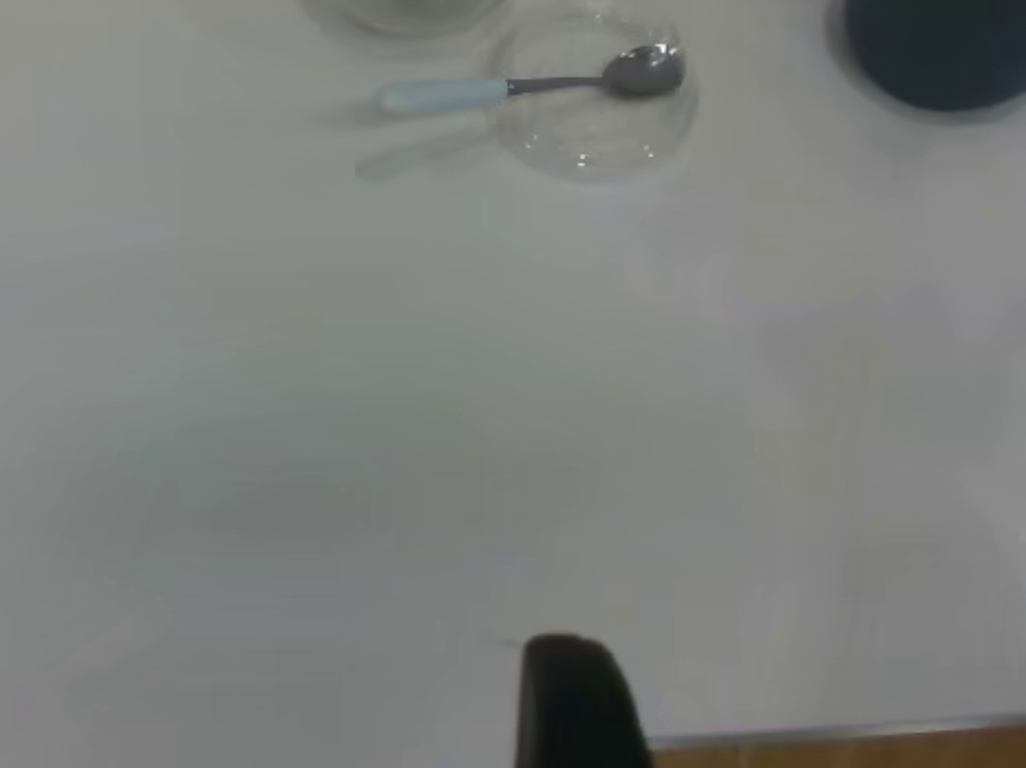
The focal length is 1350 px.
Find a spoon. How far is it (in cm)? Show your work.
Position in the image: (645, 69)
Edge pixels: (386, 111), (685, 65)
Apparent size = √((685 − 386)² + (111 − 65)²) = 303 px
Physical size ≈ 13.0 cm
Depth = focal length × physical size / apparent size = 1350 × 13.0 / 303 = 57.9 cm
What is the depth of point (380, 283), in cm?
54.1
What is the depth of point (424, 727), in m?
0.466
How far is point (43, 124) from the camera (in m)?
0.571
